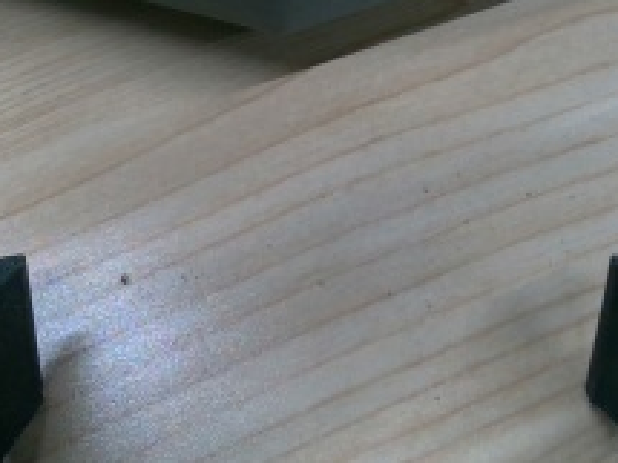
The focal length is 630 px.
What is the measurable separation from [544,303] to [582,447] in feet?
0.101

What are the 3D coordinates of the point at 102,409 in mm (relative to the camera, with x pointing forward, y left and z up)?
(113, 39, -34)

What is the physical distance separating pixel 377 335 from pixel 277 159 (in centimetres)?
4.8

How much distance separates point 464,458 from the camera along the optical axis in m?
0.119

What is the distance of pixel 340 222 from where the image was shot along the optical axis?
144 mm

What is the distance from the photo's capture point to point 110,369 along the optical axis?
117 mm

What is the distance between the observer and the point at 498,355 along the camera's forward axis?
13.9 cm

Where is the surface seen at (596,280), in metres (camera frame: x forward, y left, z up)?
(0.146, -0.064, -0.011)

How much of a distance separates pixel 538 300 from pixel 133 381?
89mm

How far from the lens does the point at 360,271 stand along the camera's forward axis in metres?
0.140

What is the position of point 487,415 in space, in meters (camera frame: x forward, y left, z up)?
(0.127, -0.035, -0.037)

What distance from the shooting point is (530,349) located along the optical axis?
14.2cm

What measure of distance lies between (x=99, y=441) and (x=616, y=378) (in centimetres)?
8.8

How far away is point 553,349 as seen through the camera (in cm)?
14.4

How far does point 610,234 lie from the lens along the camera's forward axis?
150 mm

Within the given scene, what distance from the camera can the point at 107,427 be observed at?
0.113 metres
